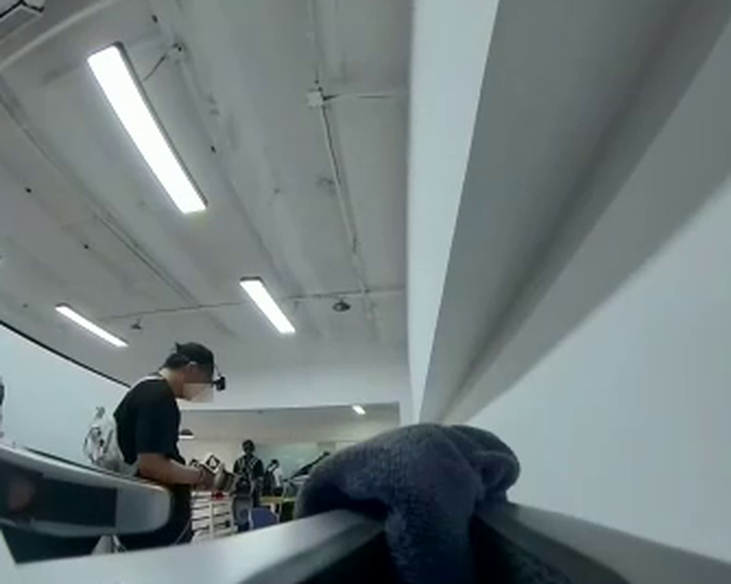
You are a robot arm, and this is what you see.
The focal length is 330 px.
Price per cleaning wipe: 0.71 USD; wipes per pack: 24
depth of the cloth located at column 417, row 489
(Unit: metres)
Answer:
The distance from the camera to the cloth located at column 417, row 489 is 0.08 m.
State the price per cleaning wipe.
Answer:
0.71 USD
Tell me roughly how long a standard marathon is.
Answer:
A standard marathon is about 42.2 kilometres long.
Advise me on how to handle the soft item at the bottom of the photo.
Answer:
Grip it firmly by a bunched fold and lift it slowly so that it doesn't slip or snag.
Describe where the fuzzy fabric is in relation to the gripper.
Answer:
The fuzzy fabric is held between the two jaws of the gripper, with part of it hanging down.
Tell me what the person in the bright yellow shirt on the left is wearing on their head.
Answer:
The person on the left is wearing a black shirt, not a yellow one, and has a dark cap on their head.
